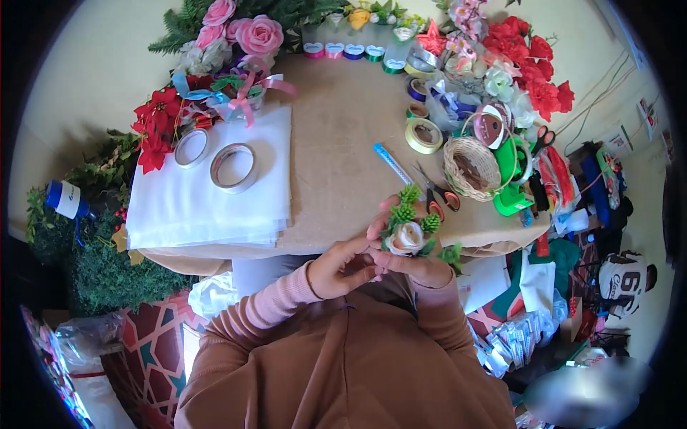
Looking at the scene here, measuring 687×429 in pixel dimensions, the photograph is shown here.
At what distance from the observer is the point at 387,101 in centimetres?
41.4

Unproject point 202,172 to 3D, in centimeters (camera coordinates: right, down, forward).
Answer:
(-25.8, -7.4, 33.1)

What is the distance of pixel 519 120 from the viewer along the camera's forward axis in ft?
1.286

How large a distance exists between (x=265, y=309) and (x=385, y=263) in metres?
0.185

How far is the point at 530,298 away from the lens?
821 millimetres

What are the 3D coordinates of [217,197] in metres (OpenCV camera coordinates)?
(-0.215, -0.028, 0.325)

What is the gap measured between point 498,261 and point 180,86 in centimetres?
130.5

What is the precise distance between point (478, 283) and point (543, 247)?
13.79 inches

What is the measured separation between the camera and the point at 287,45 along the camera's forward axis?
43.3 cm

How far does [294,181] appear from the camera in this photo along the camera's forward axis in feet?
1.147

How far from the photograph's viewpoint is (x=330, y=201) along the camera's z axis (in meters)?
0.351

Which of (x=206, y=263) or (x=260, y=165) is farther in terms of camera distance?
(x=206, y=263)

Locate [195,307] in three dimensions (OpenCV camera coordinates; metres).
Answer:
(-0.550, 0.345, 0.612)

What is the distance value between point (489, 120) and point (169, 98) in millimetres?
624

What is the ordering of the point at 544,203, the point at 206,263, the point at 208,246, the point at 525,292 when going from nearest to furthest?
the point at 208,246 → the point at 544,203 → the point at 206,263 → the point at 525,292

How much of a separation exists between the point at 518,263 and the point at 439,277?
1.138m

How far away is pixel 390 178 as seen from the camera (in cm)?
36.5

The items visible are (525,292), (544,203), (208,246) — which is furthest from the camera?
(525,292)

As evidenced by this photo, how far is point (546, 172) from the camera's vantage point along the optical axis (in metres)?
0.608

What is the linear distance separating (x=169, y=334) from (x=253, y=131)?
42.00 inches

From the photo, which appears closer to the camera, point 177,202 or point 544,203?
point 177,202

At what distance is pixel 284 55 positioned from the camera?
1.474 feet

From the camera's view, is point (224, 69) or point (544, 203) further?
point (544, 203)
